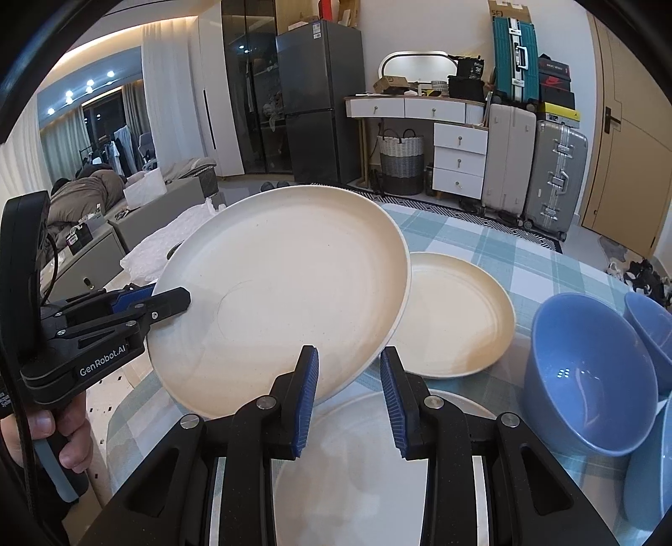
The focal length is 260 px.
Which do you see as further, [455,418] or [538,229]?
[538,229]

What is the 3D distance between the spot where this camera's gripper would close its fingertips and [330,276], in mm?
78

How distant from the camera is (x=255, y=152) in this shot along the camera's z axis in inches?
99.77

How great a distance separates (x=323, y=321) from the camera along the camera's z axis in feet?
0.568

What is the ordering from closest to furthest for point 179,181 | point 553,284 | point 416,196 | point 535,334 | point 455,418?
point 455,418 → point 535,334 → point 553,284 → point 179,181 → point 416,196

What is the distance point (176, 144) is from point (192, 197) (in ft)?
8.269

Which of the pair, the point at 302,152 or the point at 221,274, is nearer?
the point at 221,274

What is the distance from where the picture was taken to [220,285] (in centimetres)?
19.9

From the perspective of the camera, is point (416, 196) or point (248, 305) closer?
point (248, 305)

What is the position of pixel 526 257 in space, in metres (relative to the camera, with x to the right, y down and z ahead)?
(0.342, -0.062, 0.404)

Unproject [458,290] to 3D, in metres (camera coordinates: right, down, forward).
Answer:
(0.156, 0.000, 0.341)

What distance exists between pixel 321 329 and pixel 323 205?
11.1 centimetres

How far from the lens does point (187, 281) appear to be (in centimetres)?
19.6

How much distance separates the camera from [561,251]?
4.164ft

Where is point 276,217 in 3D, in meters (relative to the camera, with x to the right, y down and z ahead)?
(-0.066, -0.067, 0.226)

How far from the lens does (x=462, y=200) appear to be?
1.720 metres

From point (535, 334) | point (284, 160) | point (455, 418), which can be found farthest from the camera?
point (284, 160)

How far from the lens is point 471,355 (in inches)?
10.30

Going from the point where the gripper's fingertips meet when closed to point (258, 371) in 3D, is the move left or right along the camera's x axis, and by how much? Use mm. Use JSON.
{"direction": "left", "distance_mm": 59}

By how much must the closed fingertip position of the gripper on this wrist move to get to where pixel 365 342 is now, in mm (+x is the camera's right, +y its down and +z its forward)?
(9, -6, 21)

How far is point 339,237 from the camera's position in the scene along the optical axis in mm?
203

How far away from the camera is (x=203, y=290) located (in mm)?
194

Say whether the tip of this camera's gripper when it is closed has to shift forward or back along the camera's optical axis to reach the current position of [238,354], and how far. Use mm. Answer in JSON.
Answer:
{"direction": "forward", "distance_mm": 34}

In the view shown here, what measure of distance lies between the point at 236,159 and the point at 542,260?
10.706 ft

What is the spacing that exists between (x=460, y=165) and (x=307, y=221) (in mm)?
1748

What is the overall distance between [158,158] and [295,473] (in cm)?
376.2

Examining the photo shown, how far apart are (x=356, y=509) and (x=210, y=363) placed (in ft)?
0.525
